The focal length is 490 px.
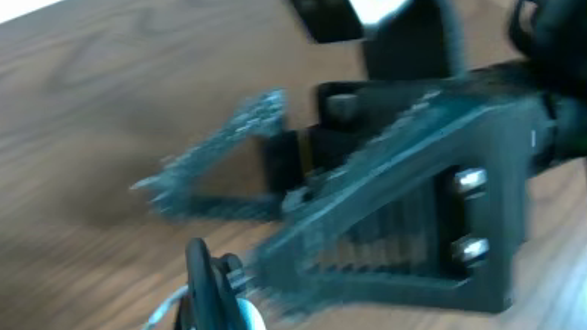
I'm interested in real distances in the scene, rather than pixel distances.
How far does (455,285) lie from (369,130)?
0.254 ft

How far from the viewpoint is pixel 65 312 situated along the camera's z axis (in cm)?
33.2

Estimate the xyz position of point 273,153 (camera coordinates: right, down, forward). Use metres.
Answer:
(-0.010, -0.005, 0.235)

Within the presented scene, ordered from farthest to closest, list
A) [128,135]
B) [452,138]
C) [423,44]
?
[128,135] → [423,44] → [452,138]

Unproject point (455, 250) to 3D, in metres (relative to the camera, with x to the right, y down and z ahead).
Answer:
(0.046, 0.025, 0.144)

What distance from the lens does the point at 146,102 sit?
1.608ft

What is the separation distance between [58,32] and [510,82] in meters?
0.463

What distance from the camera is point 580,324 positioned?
486 mm

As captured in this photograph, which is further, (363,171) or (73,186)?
(73,186)

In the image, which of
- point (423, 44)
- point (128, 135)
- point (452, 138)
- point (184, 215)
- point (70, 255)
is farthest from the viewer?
point (128, 135)

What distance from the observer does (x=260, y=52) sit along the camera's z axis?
601 millimetres

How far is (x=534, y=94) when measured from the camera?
0.216 m

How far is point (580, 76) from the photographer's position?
209 mm

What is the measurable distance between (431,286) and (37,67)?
0.460 m

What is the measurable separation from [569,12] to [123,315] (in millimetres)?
318

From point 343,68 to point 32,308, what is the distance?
0.450 m

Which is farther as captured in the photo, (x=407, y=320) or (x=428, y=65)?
(x=407, y=320)

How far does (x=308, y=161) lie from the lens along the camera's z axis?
243 mm

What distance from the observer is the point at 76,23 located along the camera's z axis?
1.747 ft

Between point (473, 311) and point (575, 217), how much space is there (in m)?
0.520

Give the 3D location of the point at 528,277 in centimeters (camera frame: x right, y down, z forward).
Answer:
(23.3, 11.4, 50.4)

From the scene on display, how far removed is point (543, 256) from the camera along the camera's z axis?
0.532 metres

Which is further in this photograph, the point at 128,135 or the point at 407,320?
the point at 128,135
